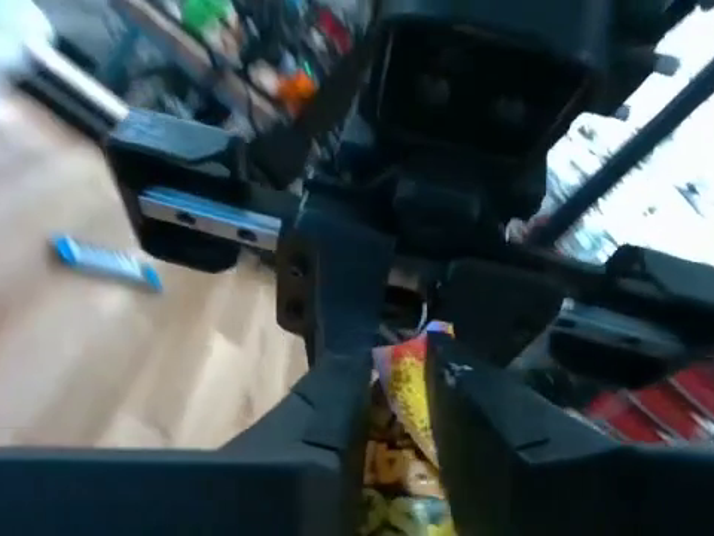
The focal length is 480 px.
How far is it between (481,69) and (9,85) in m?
0.637

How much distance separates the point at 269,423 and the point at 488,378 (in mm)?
36

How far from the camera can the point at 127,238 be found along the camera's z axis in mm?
492

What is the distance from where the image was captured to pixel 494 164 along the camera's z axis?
14.1 cm

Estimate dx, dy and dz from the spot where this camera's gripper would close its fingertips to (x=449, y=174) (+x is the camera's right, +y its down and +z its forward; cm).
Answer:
(1.7, -4.7, 3.1)

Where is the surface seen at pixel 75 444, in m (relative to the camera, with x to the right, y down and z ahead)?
(-0.173, 0.108, 0.293)

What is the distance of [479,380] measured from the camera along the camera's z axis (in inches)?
3.04

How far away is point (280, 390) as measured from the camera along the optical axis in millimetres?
480

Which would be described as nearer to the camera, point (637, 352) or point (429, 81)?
point (429, 81)

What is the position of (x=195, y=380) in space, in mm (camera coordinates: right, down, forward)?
(-137, 95, 408)

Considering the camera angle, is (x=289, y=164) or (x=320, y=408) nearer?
(x=320, y=408)

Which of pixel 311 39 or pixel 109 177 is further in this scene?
pixel 311 39

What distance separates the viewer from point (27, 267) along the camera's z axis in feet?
1.216

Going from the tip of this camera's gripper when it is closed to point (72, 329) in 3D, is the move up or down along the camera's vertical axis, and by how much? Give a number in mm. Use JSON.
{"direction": "down", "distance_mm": 26}

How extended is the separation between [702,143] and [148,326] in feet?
12.355

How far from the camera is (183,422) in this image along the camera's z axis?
1.200 feet

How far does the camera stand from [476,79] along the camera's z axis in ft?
0.381

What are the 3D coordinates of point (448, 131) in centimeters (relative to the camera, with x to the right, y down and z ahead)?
(2.6, -3.8, 13.6)

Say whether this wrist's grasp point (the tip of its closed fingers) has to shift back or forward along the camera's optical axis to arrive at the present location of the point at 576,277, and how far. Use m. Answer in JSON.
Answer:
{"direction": "forward", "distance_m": 0.029}

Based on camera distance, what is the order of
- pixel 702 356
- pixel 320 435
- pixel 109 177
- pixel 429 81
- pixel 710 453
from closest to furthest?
pixel 710 453, pixel 320 435, pixel 429 81, pixel 702 356, pixel 109 177

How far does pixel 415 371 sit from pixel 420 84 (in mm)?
71

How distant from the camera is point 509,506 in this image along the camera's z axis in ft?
0.195

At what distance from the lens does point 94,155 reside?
0.570 metres

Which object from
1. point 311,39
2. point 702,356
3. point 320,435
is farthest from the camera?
point 311,39

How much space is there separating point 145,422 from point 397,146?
29.6 cm

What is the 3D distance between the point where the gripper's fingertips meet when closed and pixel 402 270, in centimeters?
4.4
